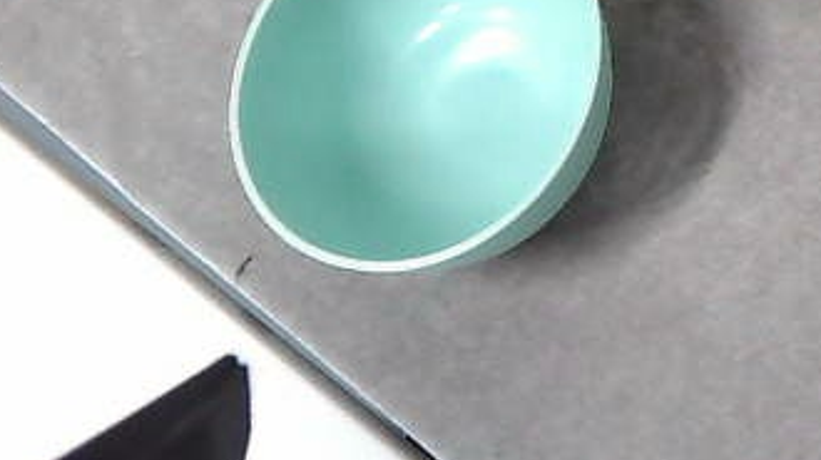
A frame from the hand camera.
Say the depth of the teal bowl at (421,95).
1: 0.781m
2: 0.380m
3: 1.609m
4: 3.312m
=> 2
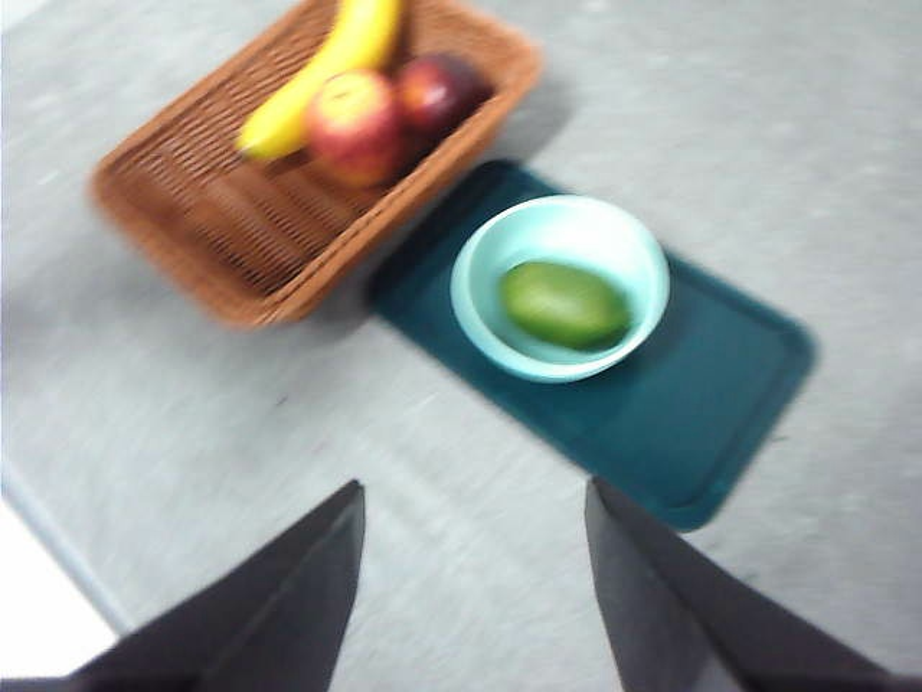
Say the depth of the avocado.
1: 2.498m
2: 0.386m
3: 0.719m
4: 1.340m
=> 2
